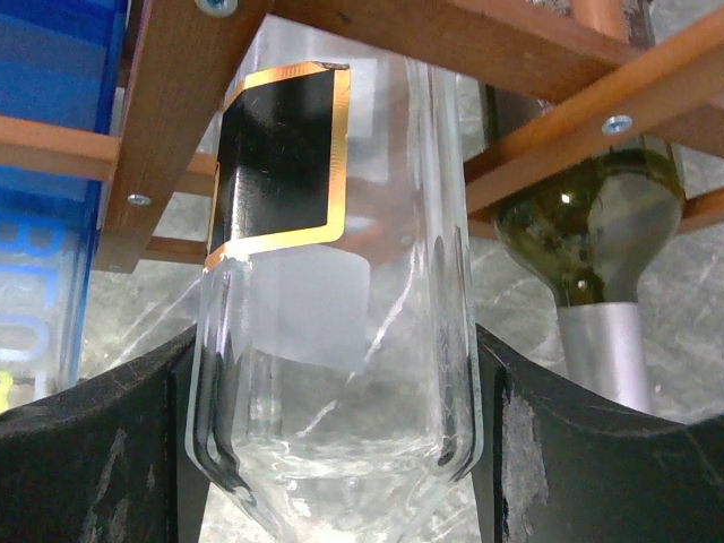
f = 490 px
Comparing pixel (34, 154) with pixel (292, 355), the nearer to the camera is pixel (292, 355).
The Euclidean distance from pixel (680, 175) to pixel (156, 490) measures 193 mm.
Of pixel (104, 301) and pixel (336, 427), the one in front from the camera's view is pixel (336, 427).
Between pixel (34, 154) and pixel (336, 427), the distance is 138 mm.
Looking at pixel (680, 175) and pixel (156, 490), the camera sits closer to pixel (156, 490).
